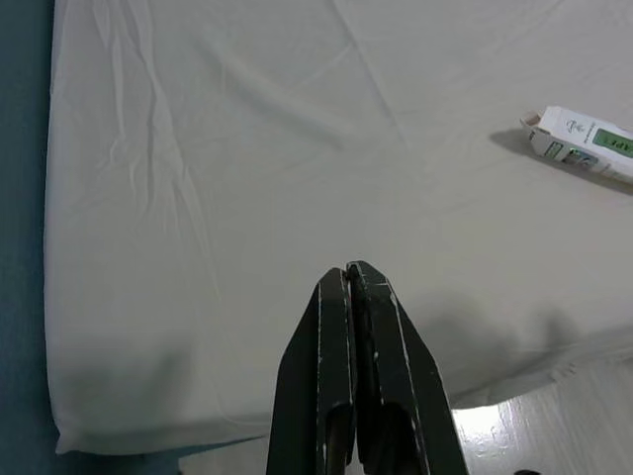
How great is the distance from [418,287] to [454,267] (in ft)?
0.12

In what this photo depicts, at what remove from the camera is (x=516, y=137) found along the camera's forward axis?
0.40 m

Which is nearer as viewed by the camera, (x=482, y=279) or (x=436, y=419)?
(x=436, y=419)

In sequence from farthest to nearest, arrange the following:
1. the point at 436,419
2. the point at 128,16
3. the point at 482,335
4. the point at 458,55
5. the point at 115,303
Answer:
1. the point at 128,16
2. the point at 458,55
3. the point at 115,303
4. the point at 482,335
5. the point at 436,419

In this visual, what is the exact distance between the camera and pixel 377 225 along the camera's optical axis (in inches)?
15.35

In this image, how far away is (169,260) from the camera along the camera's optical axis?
1.333ft

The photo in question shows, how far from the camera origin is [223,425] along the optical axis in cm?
36.4

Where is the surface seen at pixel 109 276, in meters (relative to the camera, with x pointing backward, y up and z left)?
(-0.406, -0.039, 0.214)

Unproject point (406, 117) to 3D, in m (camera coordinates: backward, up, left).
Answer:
(-0.430, 0.128, -0.090)

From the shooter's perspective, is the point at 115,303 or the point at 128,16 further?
the point at 128,16

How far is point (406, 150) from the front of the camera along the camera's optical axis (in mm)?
414

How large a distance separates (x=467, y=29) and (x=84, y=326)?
0.52 metres

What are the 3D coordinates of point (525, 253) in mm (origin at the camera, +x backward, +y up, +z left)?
(-359, -14, -181)

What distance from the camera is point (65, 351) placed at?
38.3cm

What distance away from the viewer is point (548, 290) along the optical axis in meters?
0.35

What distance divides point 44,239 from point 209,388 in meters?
0.25

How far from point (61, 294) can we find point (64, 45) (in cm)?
35.9

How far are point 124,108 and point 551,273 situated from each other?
0.50m

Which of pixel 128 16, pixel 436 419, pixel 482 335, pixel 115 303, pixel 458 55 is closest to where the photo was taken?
pixel 436 419

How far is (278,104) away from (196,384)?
0.31 meters

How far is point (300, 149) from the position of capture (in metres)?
0.43

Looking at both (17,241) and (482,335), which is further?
(17,241)

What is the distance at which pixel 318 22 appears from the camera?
0.51 metres
